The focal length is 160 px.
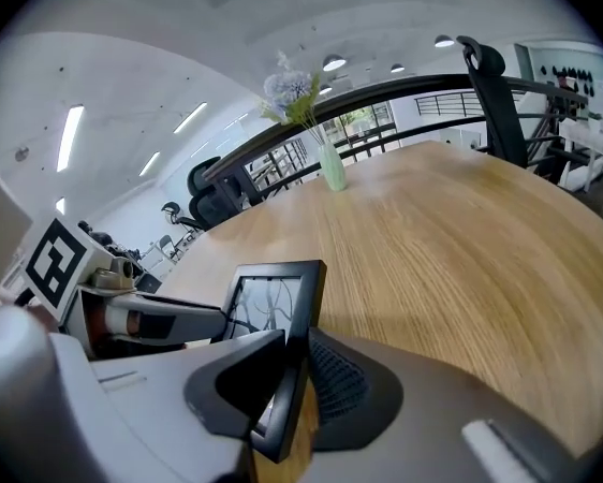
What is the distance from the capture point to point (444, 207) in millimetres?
213

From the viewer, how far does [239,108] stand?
382.8 centimetres

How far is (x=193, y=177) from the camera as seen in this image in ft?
2.658

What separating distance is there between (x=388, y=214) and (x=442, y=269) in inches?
5.62

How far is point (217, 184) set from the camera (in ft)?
2.613

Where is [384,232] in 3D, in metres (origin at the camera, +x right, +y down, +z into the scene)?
(0.129, -0.015, 0.237)

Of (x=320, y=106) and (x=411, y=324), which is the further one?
(x=320, y=106)

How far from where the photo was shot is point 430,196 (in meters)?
0.248

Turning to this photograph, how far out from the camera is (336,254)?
9.72 inches

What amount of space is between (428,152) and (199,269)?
81.8 centimetres

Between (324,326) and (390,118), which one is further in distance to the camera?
(390,118)

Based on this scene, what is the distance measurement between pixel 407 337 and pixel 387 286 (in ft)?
0.203

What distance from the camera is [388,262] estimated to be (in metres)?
0.192

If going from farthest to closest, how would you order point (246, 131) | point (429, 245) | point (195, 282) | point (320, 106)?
point (246, 131) → point (320, 106) → point (195, 282) → point (429, 245)

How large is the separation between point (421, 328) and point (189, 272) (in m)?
0.633

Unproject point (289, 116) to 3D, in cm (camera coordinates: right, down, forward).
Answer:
(-2.5, -25.2, 28.5)

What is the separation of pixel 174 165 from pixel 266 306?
6.799 meters

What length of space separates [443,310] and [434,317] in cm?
1.2

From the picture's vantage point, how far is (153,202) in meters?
4.829

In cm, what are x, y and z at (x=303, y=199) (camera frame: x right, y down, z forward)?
(0.5, -13.5, 51.1)

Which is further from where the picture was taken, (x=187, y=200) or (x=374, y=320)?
(x=187, y=200)

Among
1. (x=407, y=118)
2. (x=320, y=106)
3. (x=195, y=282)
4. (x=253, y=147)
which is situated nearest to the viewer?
(x=195, y=282)

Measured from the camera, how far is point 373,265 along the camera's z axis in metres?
0.200
